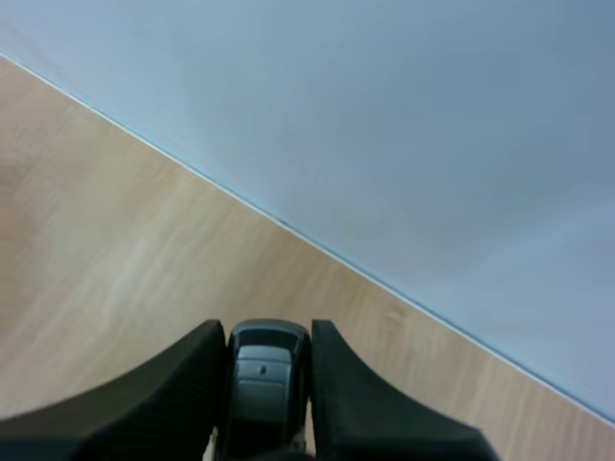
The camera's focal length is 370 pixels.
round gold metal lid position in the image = not in the image
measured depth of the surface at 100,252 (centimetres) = 29.1
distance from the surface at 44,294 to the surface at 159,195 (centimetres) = 11.2
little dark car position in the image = 261,385
